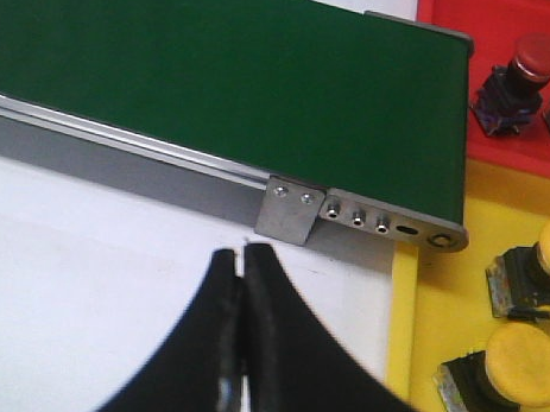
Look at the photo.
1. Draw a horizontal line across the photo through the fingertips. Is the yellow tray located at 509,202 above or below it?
Above.
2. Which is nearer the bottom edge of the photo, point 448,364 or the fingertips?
Point 448,364.
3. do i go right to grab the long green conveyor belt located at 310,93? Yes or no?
Yes.
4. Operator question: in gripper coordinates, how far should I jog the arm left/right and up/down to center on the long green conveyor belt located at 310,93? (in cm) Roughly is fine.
Right by 4 cm, down by 3 cm.
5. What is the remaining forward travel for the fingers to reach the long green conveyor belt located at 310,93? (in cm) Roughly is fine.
Approximately 25 cm.
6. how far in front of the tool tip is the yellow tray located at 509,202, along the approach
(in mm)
Approximately 267 mm.
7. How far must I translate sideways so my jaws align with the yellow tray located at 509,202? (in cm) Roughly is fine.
Right by 19 cm.
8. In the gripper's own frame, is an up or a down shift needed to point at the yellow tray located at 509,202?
Down.
